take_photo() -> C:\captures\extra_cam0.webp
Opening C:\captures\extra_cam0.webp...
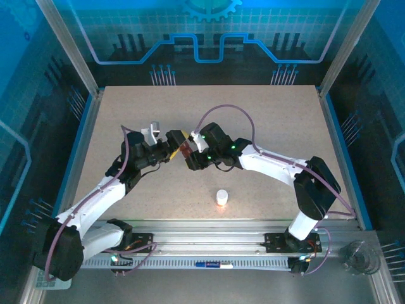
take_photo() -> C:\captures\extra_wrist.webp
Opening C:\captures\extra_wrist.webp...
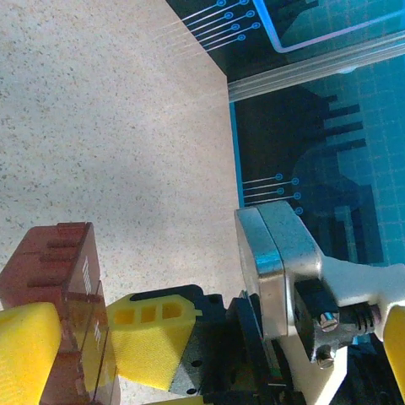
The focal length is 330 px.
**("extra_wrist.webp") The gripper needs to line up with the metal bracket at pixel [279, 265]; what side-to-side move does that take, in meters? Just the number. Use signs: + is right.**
0.019

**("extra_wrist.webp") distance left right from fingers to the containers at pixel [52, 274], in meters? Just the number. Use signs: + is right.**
-0.050

